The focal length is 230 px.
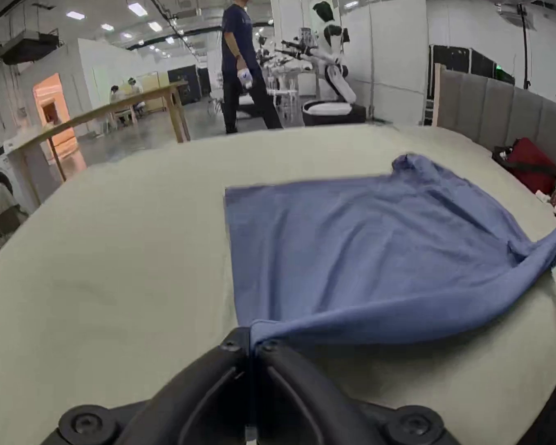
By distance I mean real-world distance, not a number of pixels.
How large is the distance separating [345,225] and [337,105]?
2.363 m

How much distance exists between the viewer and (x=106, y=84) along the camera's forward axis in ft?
15.962

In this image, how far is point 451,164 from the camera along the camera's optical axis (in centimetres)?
64.5

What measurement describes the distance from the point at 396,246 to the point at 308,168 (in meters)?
0.344

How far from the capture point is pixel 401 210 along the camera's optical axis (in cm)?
41.3

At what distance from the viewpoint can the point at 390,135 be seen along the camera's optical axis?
0.902 metres

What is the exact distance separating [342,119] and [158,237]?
2.411m

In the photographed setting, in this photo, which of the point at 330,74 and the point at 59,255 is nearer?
the point at 59,255

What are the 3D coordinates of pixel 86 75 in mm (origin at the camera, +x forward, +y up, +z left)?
(3891, 4047, 4918)

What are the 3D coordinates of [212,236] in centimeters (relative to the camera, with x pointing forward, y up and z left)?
(39.2, -2.4, 11.4)

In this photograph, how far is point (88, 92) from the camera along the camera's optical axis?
13.556 feet

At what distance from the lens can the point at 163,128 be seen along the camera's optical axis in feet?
13.341

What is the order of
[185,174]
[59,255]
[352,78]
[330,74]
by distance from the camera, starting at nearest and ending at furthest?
[59,255], [185,174], [330,74], [352,78]

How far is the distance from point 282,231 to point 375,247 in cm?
15.1

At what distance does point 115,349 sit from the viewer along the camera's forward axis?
8.32 inches

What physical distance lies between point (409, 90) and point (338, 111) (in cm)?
110.1

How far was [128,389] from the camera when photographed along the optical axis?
0.173 metres

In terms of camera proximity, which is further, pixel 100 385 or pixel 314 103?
pixel 314 103

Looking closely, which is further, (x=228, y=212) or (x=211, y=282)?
(x=228, y=212)

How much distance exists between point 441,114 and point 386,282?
1292mm

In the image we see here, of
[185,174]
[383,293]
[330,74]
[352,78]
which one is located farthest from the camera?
[352,78]

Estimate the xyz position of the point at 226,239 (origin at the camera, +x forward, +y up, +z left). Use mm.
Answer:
(383, -29, 86)

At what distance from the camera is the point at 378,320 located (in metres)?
0.153
